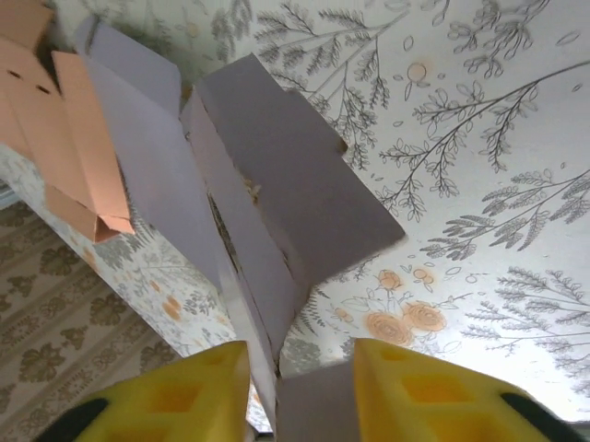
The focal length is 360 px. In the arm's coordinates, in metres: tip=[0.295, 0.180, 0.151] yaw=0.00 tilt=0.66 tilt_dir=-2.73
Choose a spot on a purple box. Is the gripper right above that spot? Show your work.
Purple box: pixel (277, 176)
Where the gripper would land: (456, 146)
Offset right in the image ≈ -0.030 m
Offset up in the image ≈ 0.027 m, ignoring height (the point only appears below the landing spot because of the viewpoint)
Image right, in the arm's axes = (cos(yaw), sin(yaw)) = (cos(0.00), sin(0.00)) = (1.000, 0.000)
Image up, in the arm's axes = (-sin(yaw), cos(yaw)) = (0.000, 1.000)
Move = offset right × image right + offset up × image up = -0.030 × (1.000, 0.000) + 0.027 × (0.000, 1.000) = (-0.030, 0.027) m
Goal = tip + move = (0.295, 0.180) + (-0.030, 0.027) = (0.265, 0.207) m
Distance to move = √((-0.030)² + 0.027²) = 0.040 m
Lined up (within 0.02 m)? 0.040 ≥ 0.02, so no
